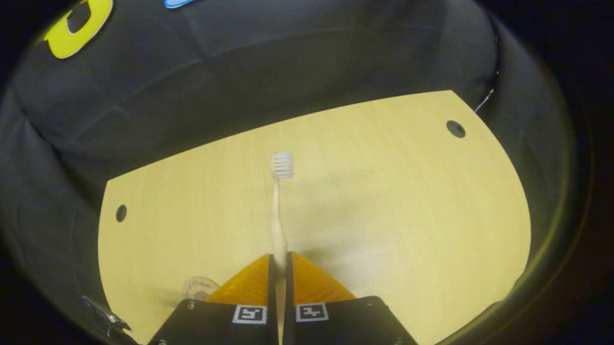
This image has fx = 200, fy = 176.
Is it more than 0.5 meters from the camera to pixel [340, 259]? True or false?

False.

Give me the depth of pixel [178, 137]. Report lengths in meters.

0.475 meters.

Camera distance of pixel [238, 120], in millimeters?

486 millimeters.

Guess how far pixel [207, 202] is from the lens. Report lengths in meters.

0.321 meters.

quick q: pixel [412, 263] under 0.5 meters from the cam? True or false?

True.

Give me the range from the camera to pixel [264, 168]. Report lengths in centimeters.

35.1 centimeters.

